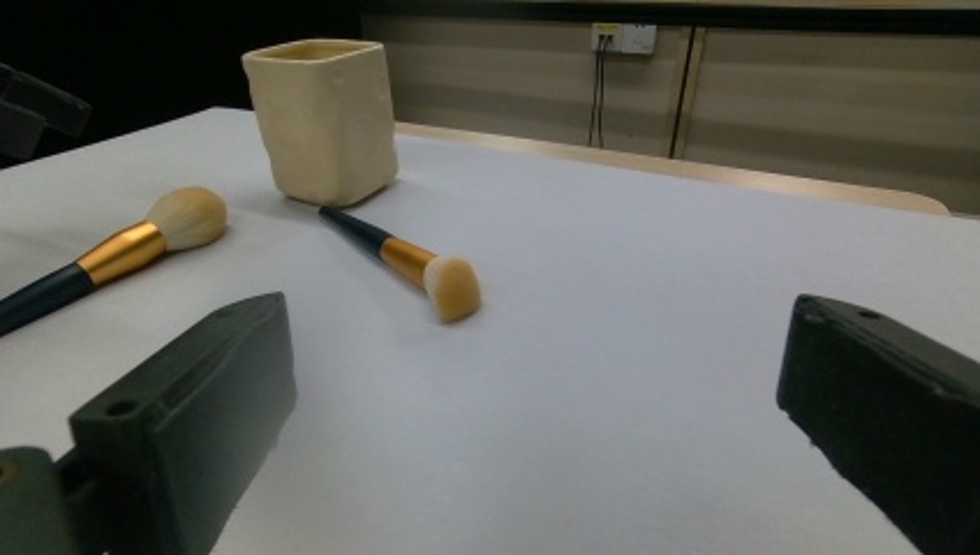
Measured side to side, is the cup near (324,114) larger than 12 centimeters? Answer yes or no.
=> No.
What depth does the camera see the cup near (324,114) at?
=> 0.34 meters.
